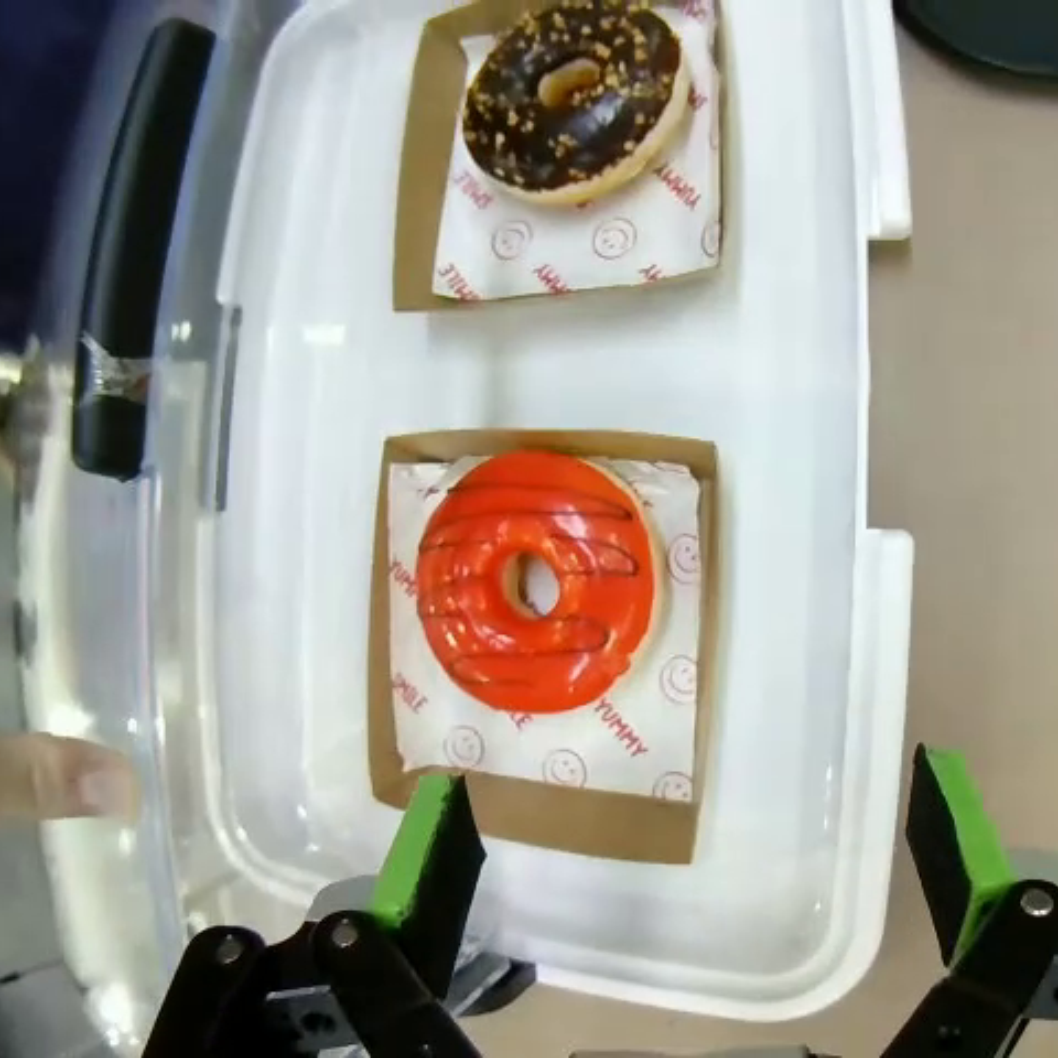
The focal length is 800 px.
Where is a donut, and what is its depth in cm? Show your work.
Pixel: (554, 508)
Edge pixels: (536, 452), (536, 713)
Size in the image = 713 − 452 = 261 px
True size ≈ 9.0 cm
Depth = focal length × true size / size in the image = 800 × 9.0 / 261 = 27.6 cm
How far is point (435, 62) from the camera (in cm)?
29.9
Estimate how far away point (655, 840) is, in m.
0.269
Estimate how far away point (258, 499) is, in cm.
34.9
